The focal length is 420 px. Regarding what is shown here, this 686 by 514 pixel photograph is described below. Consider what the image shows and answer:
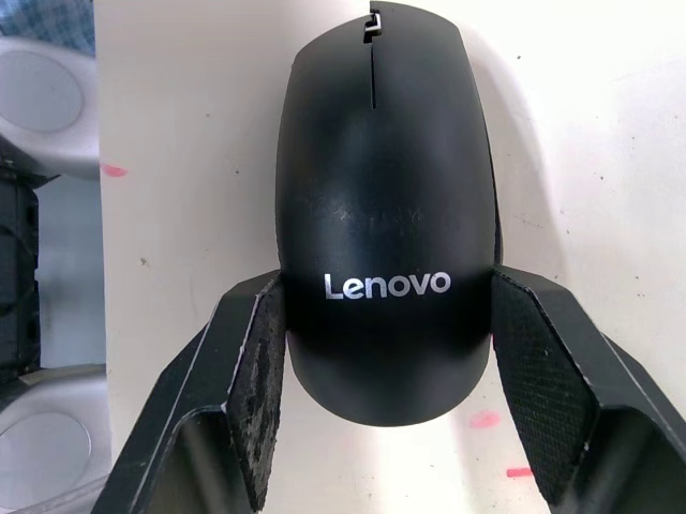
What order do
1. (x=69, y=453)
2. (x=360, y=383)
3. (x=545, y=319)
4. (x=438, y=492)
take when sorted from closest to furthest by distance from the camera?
(x=545, y=319) < (x=360, y=383) < (x=438, y=492) < (x=69, y=453)

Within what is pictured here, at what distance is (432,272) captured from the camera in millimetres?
86

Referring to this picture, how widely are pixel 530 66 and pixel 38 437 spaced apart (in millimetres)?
335

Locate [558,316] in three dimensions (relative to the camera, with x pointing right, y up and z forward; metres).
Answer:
(0.034, -0.010, 0.067)

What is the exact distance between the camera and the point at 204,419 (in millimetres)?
57

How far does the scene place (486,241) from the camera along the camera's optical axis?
9.3 cm

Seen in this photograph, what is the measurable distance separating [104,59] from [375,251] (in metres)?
0.13

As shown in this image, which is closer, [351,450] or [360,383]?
[360,383]

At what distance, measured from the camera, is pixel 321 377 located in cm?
9.3

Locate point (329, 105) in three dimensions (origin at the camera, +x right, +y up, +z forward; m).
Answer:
(-0.004, 0.034, 0.096)

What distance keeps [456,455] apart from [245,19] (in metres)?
0.16

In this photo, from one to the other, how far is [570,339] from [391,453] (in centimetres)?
8.6

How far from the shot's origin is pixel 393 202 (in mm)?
86

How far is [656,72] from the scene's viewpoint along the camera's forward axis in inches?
5.32

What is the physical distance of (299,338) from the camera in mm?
94

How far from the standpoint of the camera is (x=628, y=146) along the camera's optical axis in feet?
0.43

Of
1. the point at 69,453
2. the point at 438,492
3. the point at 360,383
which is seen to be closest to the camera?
the point at 360,383

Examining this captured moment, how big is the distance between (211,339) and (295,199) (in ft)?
0.13

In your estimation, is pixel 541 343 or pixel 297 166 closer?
pixel 541 343

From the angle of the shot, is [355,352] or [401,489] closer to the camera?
[355,352]

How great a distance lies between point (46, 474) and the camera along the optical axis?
263 mm

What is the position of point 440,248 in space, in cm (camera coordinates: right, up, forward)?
(1.9, 0.1, 8.6)

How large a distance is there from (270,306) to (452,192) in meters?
0.04
